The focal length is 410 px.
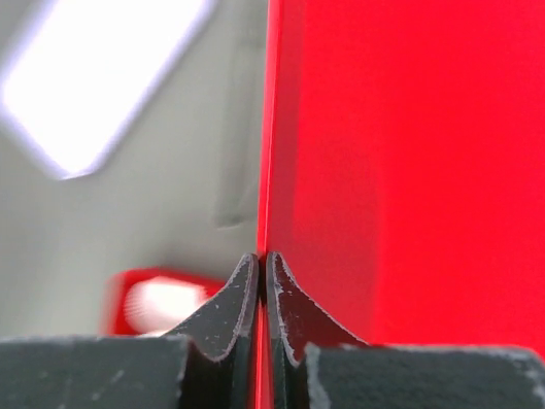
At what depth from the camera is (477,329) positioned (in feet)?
0.591

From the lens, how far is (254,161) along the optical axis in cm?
46.5

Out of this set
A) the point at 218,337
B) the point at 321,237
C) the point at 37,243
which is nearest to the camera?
the point at 218,337

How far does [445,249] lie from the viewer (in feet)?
0.573

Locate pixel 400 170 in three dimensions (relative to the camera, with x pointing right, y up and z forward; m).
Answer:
(0.053, 0.014, 0.167)

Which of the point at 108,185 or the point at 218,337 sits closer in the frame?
the point at 218,337

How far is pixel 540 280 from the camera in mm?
183

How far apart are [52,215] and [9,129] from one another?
15.8 cm

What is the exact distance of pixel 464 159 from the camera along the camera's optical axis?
0.568 feet

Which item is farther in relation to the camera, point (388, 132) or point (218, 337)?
point (388, 132)

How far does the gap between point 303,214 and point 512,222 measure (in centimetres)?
9.8

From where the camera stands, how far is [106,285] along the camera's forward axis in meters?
0.508

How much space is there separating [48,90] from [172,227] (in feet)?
0.938

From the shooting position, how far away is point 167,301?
46.1 cm

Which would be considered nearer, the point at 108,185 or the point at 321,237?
the point at 321,237

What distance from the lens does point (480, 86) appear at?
0.567 ft

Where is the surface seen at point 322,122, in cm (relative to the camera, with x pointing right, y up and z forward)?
(2.0, 3.3, 16.0)

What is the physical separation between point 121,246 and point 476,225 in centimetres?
43.6

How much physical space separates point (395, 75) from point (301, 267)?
87 mm

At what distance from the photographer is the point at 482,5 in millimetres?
171

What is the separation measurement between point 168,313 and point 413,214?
1.179 feet

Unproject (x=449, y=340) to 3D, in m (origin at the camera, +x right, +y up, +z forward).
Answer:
(0.079, -0.060, 0.177)

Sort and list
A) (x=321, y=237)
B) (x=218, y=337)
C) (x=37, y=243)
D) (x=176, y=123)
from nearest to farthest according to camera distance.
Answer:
(x=218, y=337), (x=321, y=237), (x=176, y=123), (x=37, y=243)
